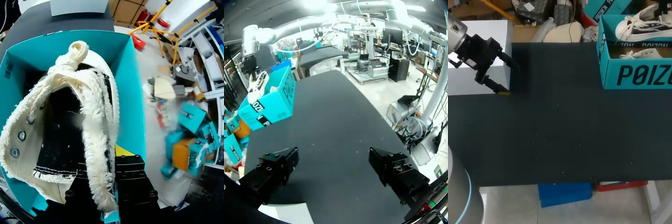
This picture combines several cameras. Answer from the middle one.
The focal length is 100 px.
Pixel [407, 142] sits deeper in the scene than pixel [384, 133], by 51.5 cm.
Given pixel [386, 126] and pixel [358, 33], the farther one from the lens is pixel [358, 33].
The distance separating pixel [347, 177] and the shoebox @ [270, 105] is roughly 41.0 cm.
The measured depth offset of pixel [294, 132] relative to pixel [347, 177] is 14.0 cm.
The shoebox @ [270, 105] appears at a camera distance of 36.5 cm.
